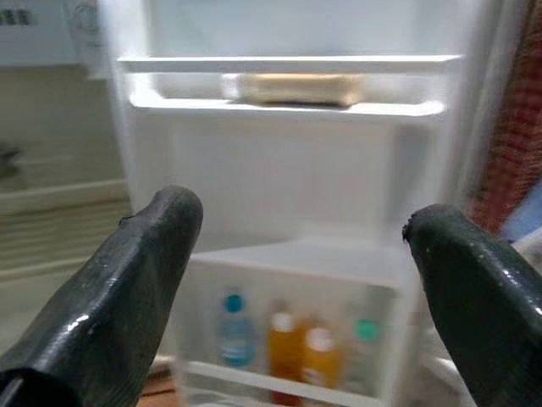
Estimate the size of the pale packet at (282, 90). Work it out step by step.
Physical size ≈ 14.6 cm
Edge pixels: (223, 90), (361, 90)
Apparent size = 361 - 223 = 138 px
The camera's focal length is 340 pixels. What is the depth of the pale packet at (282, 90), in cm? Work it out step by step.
Depth = focal length × physical size / apparent size = 340 × 14.6 / 138 = 36.0 cm
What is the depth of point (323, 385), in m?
0.54
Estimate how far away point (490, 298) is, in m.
0.07
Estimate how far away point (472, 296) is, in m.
0.07
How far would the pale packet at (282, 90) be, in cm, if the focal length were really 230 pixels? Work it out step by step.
Depth = focal length × physical size / apparent size = 230 × 14.6 / 138 = 24.3 cm
